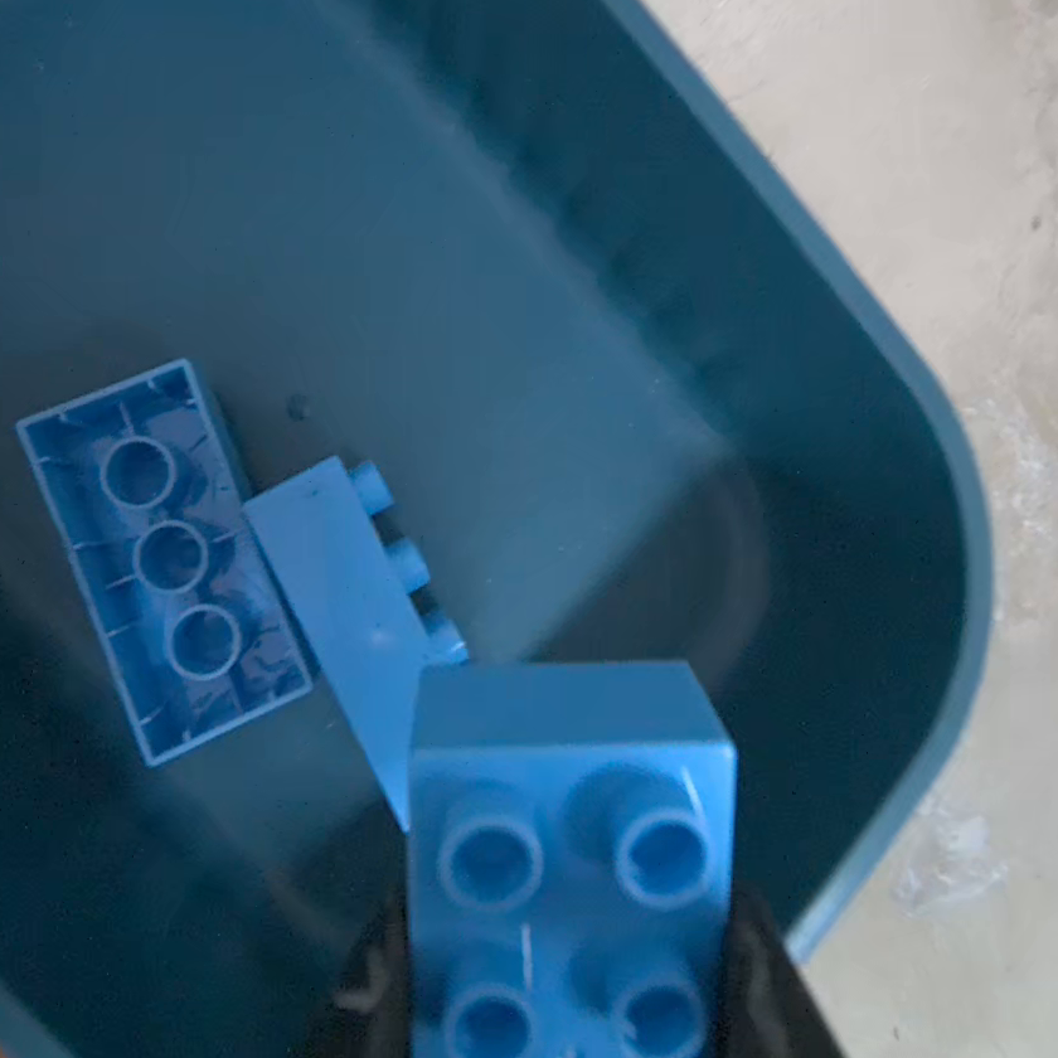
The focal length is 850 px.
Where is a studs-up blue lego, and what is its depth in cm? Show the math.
Pixel: (569, 841)
Opposite edges: (411, 942), (721, 942)
Span in pixels = 721 − 411 = 310 px
Real span ≈ 2.9 cm
Depth = focal length × real span ÷ span in pixels = 850 × 2.9 ÷ 310 = 8.0 cm
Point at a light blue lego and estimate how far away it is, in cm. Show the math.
Pixel: (132, 464)
Opposite edges: (104, 389), (234, 726)
Span in pixels = √((234 − 104)² + (726 − 389)²) = 361 px
Real span ≈ 6.5 cm
Depth = focal length × real span ÷ span in pixels = 850 × 6.5 ÷ 361 = 15.3 cm
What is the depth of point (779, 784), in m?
0.160
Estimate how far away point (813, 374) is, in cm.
16.9
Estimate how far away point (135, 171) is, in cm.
17.6
